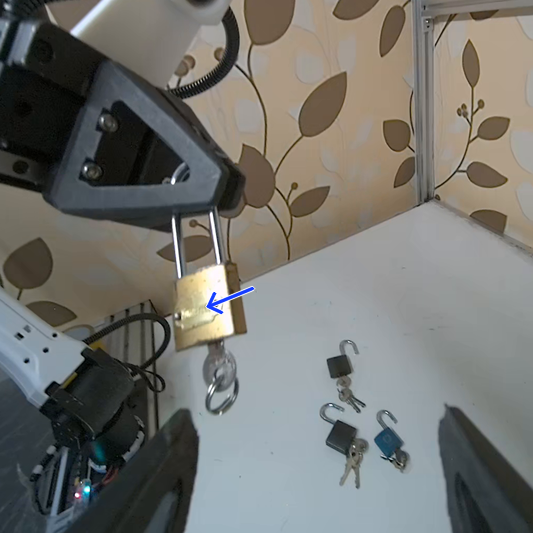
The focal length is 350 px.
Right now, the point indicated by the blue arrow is 58 mm from the gripper tips.
